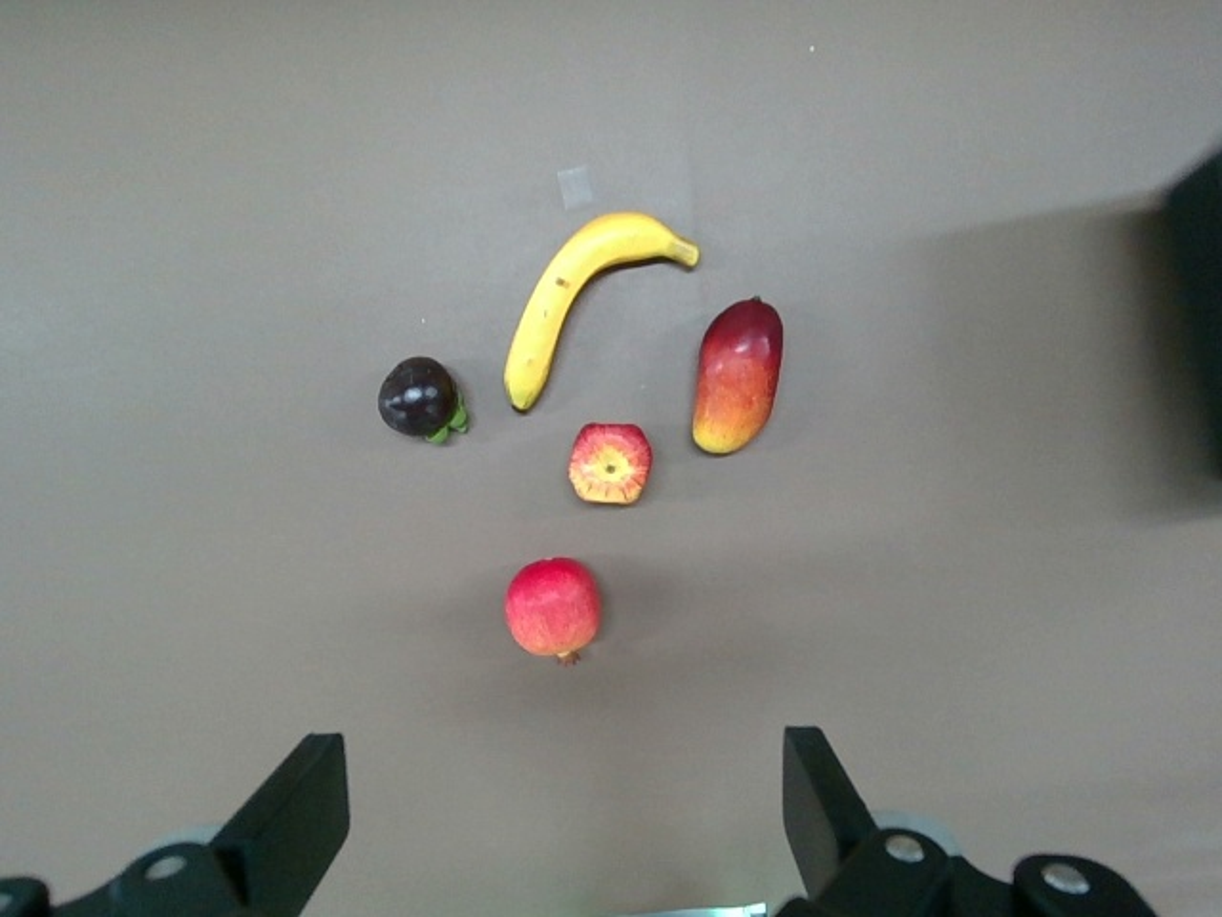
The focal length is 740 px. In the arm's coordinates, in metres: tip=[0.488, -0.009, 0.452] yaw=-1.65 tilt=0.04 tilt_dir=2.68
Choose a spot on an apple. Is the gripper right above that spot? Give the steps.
Apple: pixel (611, 467)
Spot straight below the gripper: (612, 481)
Gap right in the image ≈ 0.000 m
Gap up in the image ≈ 0.011 m
Image right, in the arm's axes = (cos(yaw), sin(yaw)) = (cos(-1.65), sin(-1.65)) = (-0.079, -0.997)
Image up, in the arm's axes = (-sin(yaw), cos(yaw)) = (0.997, -0.079)
Move = gap right × image right + gap up × image up = 0.000 × (-0.079, -0.997) + 0.011 × (0.997, -0.079) = (0.011, -0.001) m
Goal = tip + move = (0.488, -0.009) + (0.011, -0.001) = (0.499, -0.010) m
Distance to move = √(0.011² + (-0.001)²) = 0.011 m
Lined up (within 0.02 m)? 0.011 < 0.02, so yes
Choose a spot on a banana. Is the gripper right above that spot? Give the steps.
Banana: pixel (556, 297)
Spot straight below the gripper: (612, 481)
Gap right in the image ≈ -0.041 m
Gap up in the image ≈ 0.140 m
Image right, in the arm's axes = (cos(yaw), sin(yaw)) = (cos(-1.65), sin(-1.65)) = (-0.079, -0.997)
Image up, in the arm's axes = (-sin(yaw), cos(yaw)) = (0.997, -0.079)
Move = gap right × image right + gap up × image up = -0.041 × (-0.079, -0.997) + 0.140 × (0.997, -0.079) = (0.143, 0.030) m
Goal = tip + move = (0.488, -0.009) + (0.143, 0.030) = (0.631, 0.021) m
Distance to move = √(0.143² + 0.030²) = 0.146 m
Lined up (within 0.02 m)? 0.146 ≥ 0.02, so no
